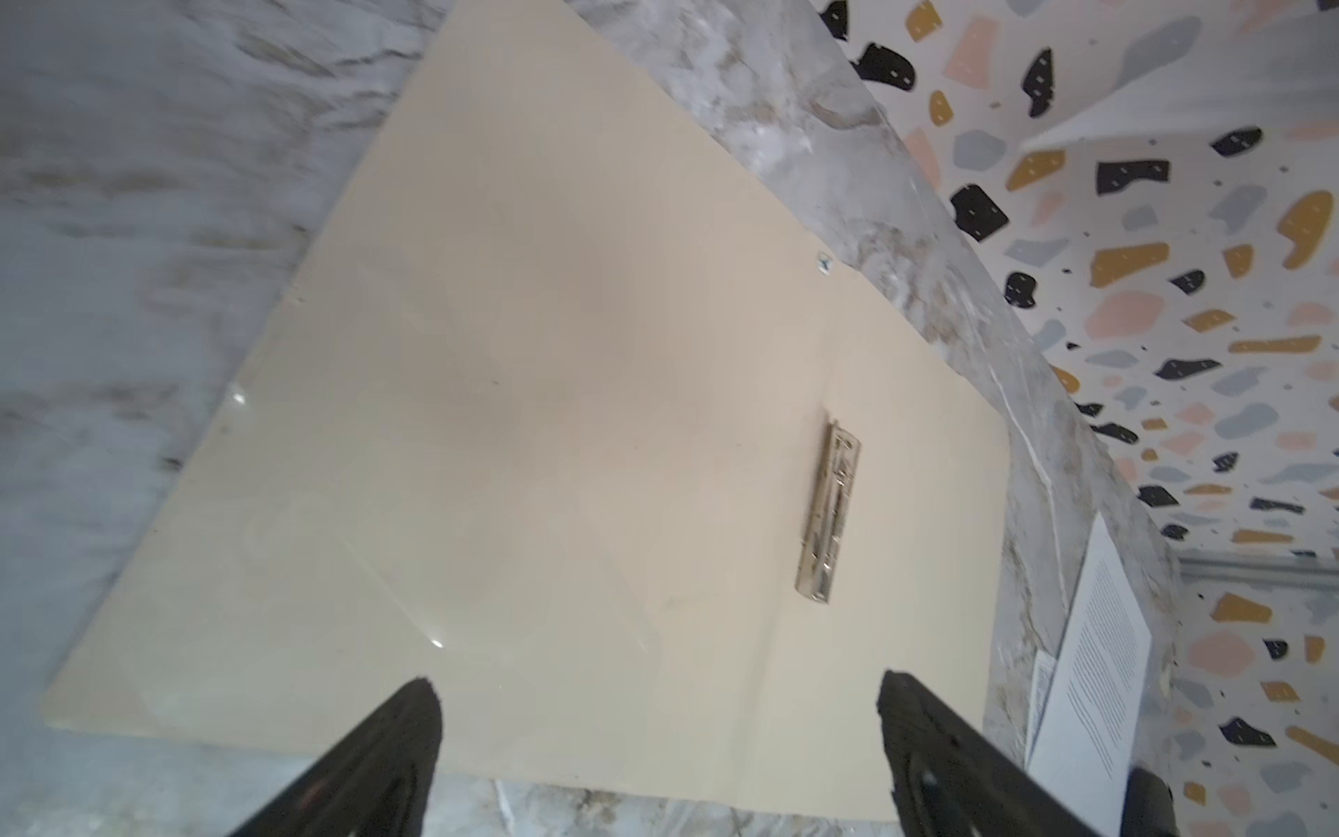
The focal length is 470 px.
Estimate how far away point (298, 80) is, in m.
0.166
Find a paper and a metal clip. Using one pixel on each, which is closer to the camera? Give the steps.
Paper: at (1085, 736), depth ≈ 45.6 cm
Metal clip: at (844, 446), depth ≈ 29.8 cm
Comparison: 29.8 < 45.6
Closer: metal clip
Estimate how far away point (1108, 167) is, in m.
0.358
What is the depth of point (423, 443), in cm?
17.6
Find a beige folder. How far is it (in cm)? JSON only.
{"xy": [495, 489], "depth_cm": 18.8}
